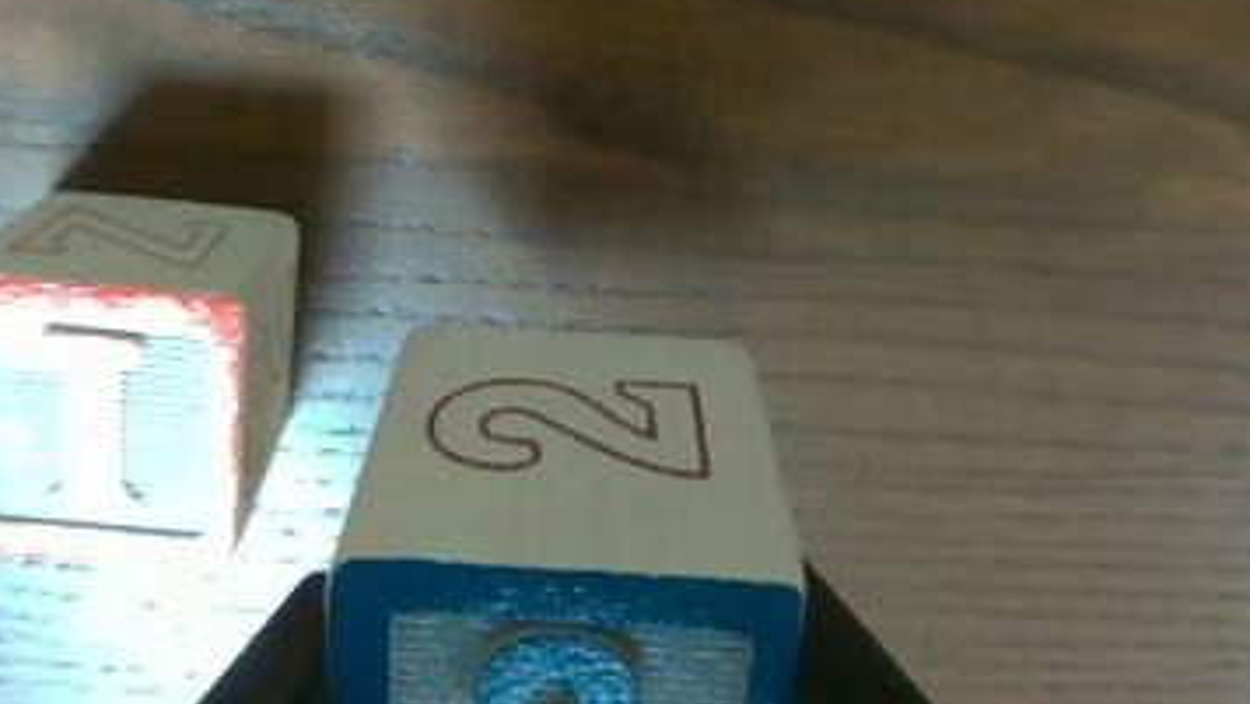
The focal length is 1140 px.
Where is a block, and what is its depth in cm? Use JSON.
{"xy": [565, 576], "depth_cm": 7.3}
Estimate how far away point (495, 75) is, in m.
0.13
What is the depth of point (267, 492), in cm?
14.7
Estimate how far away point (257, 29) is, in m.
0.13
